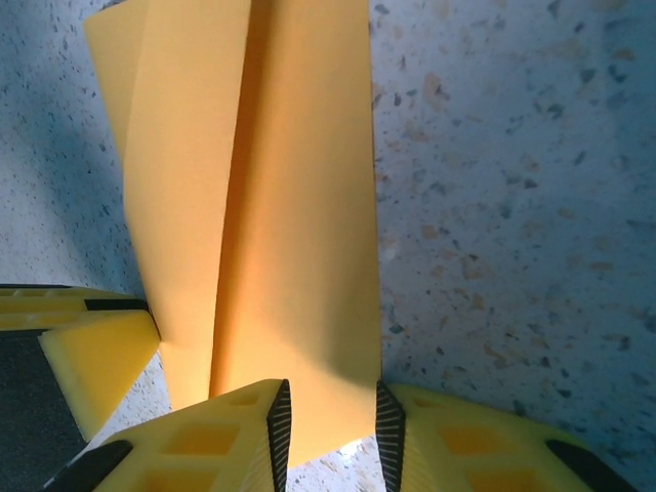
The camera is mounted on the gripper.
<question>In this image, which is closer: the spot at 379,119 or the paper plane near 278,204?</question>
<answer>the spot at 379,119</answer>
<question>closer to camera: the spot at 73,159 or the spot at 168,155?</question>
<answer>the spot at 168,155</answer>
<question>Could you figure out which of the spot at 270,120 and the spot at 514,175 is farther away?</question>
<answer>the spot at 270,120</answer>
<question>What is the distance between the camera and the spot at 224,234?</question>
<answer>about 11.0cm</answer>
<question>Could you estimate how far the spot at 361,371 is from the camera?</question>
<answer>about 9.4cm</answer>
<question>How far off is the paper plane near 278,204 from the spot at 514,175?</question>
<answer>about 5.2cm</answer>
